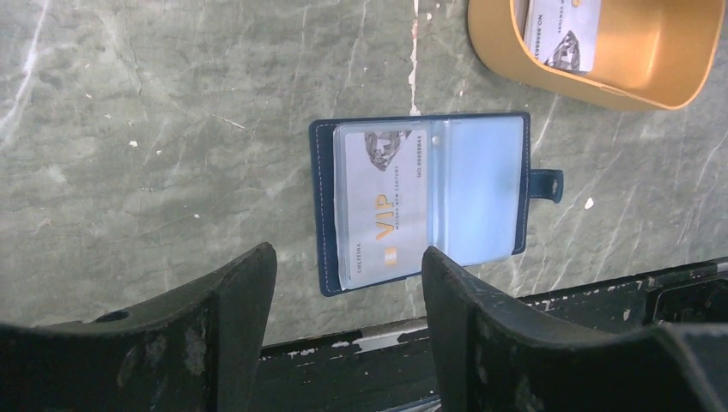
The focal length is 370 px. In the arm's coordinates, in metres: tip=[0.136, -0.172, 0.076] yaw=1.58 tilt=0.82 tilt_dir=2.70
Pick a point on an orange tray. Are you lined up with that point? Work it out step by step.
Orange tray: at (658, 36)
Spot straight below the gripper: (300, 219)
Error right in the image: about 0.283 m
Error up in the image: about 0.129 m
Image right, in the arm's axes = (cos(yaw), sin(yaw)) = (cos(1.58), sin(1.58)) = (-0.009, 1.000)
Image up, in the arm's axes = (-sin(yaw), cos(yaw)) = (-1.000, -0.009)
Move = error right * image right + error up * image up = 0.283 * (-0.009, 1.000) + 0.129 * (-1.000, -0.009) = (-0.132, 0.282) m
Goal = tip + move = (0.136, -0.172) + (-0.132, 0.282) = (0.004, 0.110) m
Length of the move = sqrt((-0.132)^2 + 0.282^2) = 0.311 m
Lined up (within 0.02 m)? 0.311 >= 0.02, so no
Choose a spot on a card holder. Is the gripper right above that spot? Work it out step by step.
Card holder: at (431, 176)
Spot straight below the gripper: (300, 219)
Error right in the image: about 0.079 m
Error up in the image: about 0.023 m
Image right, in the arm's axes = (cos(yaw), sin(yaw)) = (cos(1.58), sin(1.58)) = (-0.009, 1.000)
Image up, in the arm's axes = (-sin(yaw), cos(yaw)) = (-1.000, -0.009)
Move = error right * image right + error up * image up = 0.079 * (-0.009, 1.000) + 0.023 * (-1.000, -0.009) = (-0.024, 0.079) m
Goal = tip + move = (0.136, -0.172) + (-0.024, 0.079) = (0.112, -0.093) m
Length of the move = sqrt((-0.024)^2 + 0.079^2) = 0.083 m
Lined up (within 0.02 m)? 0.083 >= 0.02, so no
